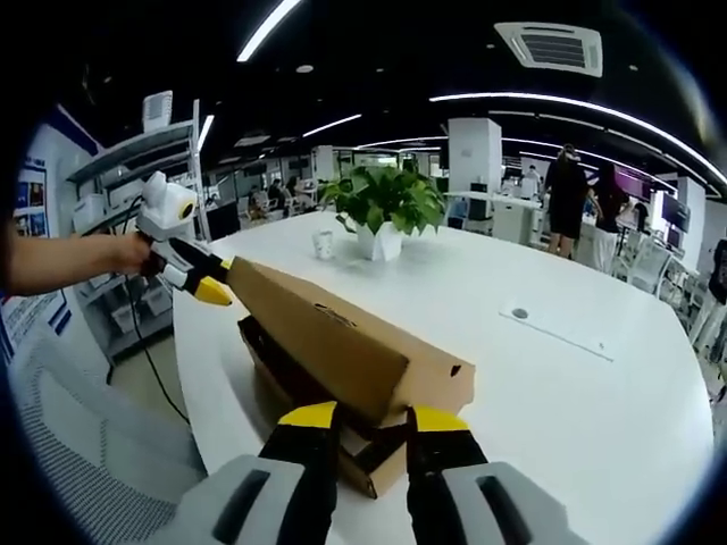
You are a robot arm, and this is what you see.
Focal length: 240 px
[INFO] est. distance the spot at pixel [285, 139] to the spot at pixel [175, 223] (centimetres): 680.1
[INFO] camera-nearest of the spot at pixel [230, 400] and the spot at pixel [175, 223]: spot at pixel [175, 223]
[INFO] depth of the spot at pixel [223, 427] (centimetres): 24.8
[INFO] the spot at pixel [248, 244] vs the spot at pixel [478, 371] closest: spot at pixel [478, 371]
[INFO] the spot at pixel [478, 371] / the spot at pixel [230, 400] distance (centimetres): 38.4
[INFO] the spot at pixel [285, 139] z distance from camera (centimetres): 523.2
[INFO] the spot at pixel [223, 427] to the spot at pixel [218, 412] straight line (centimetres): 3.0
